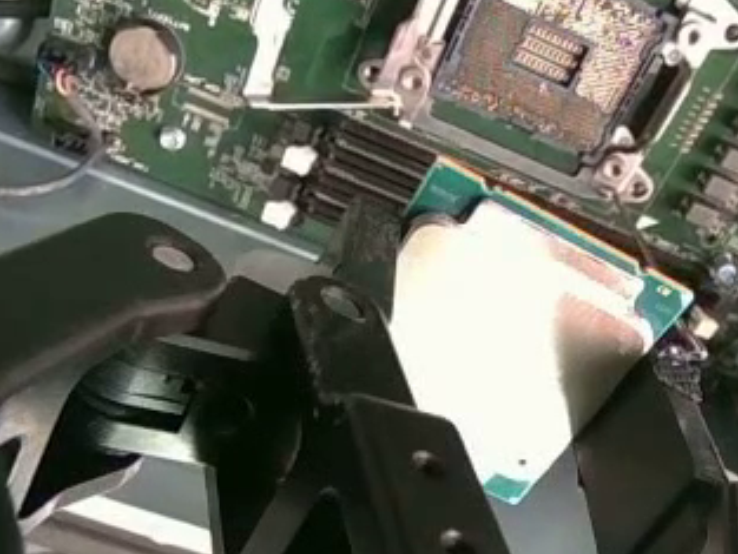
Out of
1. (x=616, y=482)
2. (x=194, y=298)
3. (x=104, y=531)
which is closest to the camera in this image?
(x=194, y=298)

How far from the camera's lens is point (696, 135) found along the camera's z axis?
295 millimetres

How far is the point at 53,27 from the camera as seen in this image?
0.301m

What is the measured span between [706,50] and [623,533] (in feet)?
0.645

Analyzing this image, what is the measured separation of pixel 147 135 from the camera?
1.037ft

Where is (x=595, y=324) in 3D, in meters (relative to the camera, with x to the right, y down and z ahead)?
(0.035, 0.007, 0.143)

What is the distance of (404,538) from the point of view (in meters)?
0.076

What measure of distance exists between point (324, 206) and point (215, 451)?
0.693 ft

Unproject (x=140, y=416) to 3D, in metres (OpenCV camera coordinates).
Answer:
(-0.026, 0.016, 0.107)

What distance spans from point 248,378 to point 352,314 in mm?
14

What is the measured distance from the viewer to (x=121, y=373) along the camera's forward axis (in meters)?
0.104

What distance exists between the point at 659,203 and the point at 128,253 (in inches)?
9.42

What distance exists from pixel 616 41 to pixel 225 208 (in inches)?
5.48

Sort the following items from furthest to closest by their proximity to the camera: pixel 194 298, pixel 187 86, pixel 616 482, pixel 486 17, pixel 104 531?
pixel 187 86 → pixel 486 17 → pixel 104 531 → pixel 616 482 → pixel 194 298

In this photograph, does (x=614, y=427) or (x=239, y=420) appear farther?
(x=614, y=427)

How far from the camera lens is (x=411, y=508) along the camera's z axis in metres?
0.080

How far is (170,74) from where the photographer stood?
0.982ft

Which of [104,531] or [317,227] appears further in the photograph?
[317,227]

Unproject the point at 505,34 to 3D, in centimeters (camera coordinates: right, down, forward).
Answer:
(4.1, -7.2, 28.4)

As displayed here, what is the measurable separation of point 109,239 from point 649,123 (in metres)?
0.225

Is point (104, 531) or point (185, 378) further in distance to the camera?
point (104, 531)

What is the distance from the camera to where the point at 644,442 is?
132 millimetres

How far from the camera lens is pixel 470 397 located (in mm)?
140
